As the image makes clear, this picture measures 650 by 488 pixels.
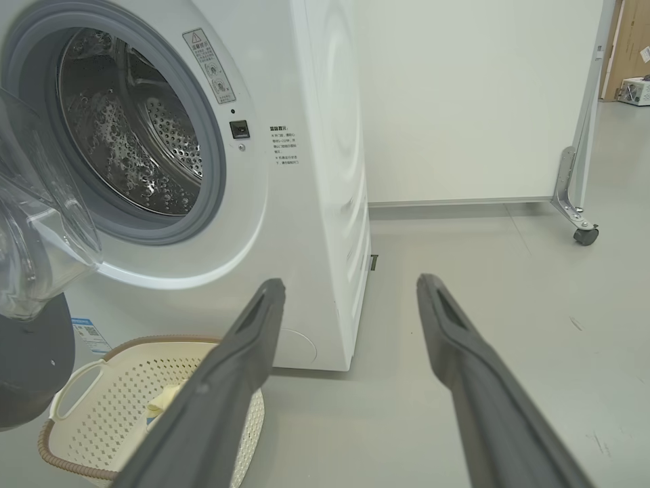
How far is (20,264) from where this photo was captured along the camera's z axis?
34.0 cm

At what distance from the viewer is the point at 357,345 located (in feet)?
2.34

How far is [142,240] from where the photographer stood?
0.57m

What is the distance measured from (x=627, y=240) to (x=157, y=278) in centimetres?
118.1

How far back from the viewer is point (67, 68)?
54.2 cm

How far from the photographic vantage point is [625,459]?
0.44m

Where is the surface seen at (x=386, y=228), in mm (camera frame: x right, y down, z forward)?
(212, -50, 1132)

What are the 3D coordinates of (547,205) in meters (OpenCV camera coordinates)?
(0.778, -0.136, 1.115)

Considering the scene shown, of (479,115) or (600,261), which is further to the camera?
(479,115)

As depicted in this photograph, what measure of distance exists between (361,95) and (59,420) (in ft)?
3.11

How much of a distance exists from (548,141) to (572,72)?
18.7 cm

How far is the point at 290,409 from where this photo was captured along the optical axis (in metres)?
0.61

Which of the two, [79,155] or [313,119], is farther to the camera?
[79,155]

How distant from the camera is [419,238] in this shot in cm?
105.6

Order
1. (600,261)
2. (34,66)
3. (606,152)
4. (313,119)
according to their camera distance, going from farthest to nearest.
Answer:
(606,152), (600,261), (34,66), (313,119)

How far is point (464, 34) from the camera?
0.84 metres

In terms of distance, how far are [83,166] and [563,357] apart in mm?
932
